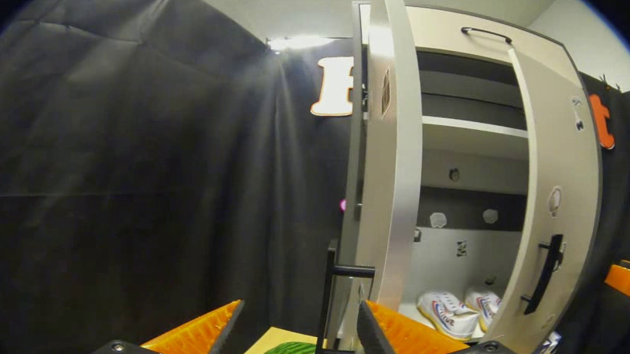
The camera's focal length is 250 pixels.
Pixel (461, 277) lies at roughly 58 centimetres from the camera.
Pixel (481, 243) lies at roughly 57 centimetres from the camera.
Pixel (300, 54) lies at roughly 93 centimetres from the camera.
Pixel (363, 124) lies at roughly 36 centimetres from the camera.
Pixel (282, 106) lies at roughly 94 centimetres from the camera.
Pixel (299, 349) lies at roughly 53 centimetres from the camera.
